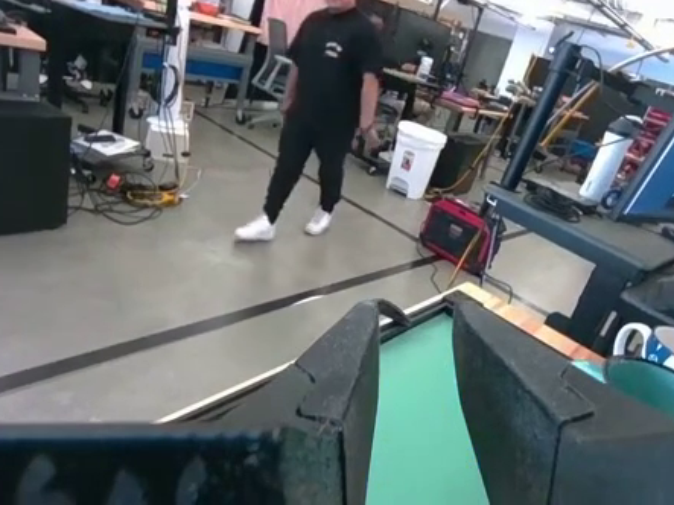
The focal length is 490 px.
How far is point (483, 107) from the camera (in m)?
4.642
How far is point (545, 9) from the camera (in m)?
4.891
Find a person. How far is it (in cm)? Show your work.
Location: (315, 96)
Edge pixels: (286, 97), (374, 123)
Size in pixels = √((374 − 286)² + (123 − 97)²) = 92 px
Physical size ≈ 47.6 cm
Depth = focal length × physical size ÷ size in pixels = 490 × 47.6 ÷ 92 = 253.5 cm
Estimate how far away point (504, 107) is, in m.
4.840
